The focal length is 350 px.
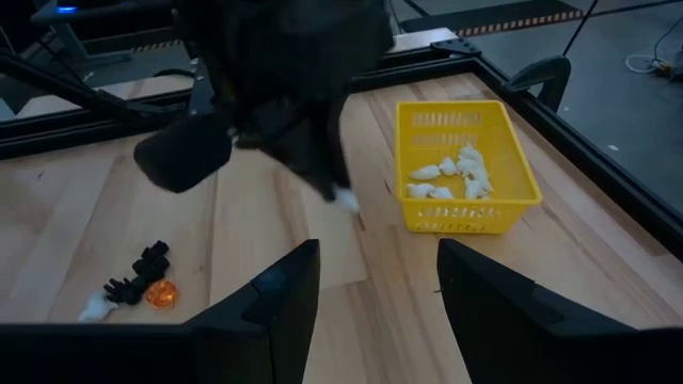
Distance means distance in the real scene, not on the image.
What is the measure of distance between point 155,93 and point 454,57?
18.70 inches

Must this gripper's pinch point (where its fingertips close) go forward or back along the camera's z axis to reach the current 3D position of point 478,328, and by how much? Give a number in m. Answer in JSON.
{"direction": "back", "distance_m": 0.030}

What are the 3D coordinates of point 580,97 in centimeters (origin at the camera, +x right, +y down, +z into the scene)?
(129.1, -52.6, 188.5)

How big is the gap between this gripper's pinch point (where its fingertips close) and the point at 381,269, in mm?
198

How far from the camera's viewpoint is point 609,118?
5.678 ft

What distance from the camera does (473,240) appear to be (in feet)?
1.030

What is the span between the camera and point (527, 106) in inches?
16.85

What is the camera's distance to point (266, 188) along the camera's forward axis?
1.264 ft

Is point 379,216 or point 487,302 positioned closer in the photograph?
point 487,302

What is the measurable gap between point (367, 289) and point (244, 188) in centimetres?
18.5

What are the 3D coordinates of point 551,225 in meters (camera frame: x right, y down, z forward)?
(0.191, 0.030, 0.319)

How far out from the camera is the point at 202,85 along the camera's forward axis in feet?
1.686

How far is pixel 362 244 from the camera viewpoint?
12.62 inches

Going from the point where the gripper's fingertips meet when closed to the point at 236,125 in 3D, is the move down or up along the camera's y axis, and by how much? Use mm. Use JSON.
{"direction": "up", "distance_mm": 59}

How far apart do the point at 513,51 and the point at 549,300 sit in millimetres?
2701

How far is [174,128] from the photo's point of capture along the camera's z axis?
0.597 ft

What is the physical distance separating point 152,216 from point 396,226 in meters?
0.258

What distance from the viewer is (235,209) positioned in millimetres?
365

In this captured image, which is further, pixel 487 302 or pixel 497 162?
pixel 497 162

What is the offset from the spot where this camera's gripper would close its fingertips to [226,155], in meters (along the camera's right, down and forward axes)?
(-0.075, -0.040, 0.081)

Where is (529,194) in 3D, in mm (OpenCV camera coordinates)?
(151, 1, 281)

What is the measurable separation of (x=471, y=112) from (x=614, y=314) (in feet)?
0.736

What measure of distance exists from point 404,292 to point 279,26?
0.215 m

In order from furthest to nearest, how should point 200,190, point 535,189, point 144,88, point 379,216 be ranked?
point 144,88, point 200,190, point 379,216, point 535,189

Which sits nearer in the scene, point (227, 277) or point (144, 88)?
point (227, 277)

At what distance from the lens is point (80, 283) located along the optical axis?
0.313 metres

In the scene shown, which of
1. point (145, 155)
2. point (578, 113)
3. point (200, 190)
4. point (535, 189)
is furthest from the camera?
point (578, 113)
